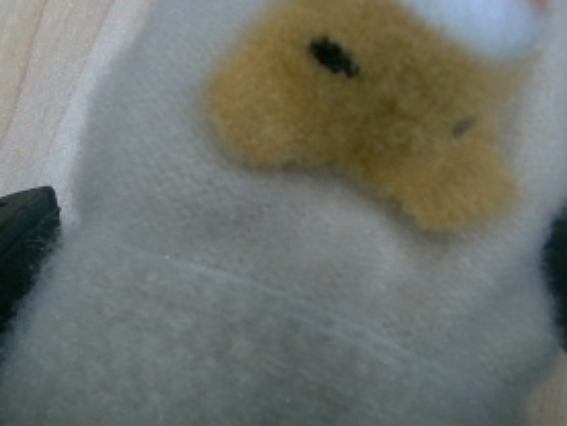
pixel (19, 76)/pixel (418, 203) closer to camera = pixel (418, 203)
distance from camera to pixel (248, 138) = 0.049 metres
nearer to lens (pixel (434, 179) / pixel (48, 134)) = pixel (434, 179)
